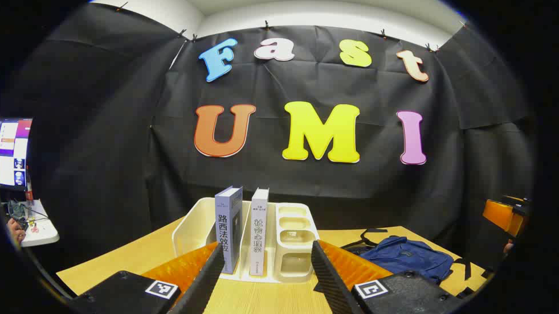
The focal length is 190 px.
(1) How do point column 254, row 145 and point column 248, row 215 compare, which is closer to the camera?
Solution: point column 248, row 215
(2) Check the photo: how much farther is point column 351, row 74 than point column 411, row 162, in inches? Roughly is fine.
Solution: 4
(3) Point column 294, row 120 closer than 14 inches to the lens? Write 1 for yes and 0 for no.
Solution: 0
